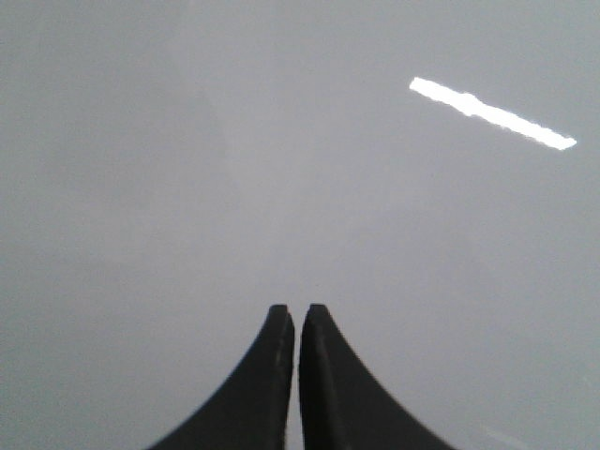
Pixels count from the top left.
Give me the depth of the spot at pixel <277, 394>. Give it in cm. No need to be exact. Leave out the unit.
8
When you look at this photo, can you tell me which of the two, the spot at pixel <345, 67> or the spot at pixel <342, 412>, is positioned farther away from the camera that took it?
spot at pixel <345, 67>
what's the real distance the spot at pixel <261, 247> to the spot at pixel <276, 40>
Give it in cm. No need to be exact. Leave out the unit.
14
How far away does the spot at pixel <517, 277> sit from the point where this was shot? Give it in cm. No need to be exact. Leave out the unit.
31
The spot at pixel <345, 67> and the spot at pixel <277, 394>: distance? Give it in cm. No need to be exact. Leave out the unit.
28
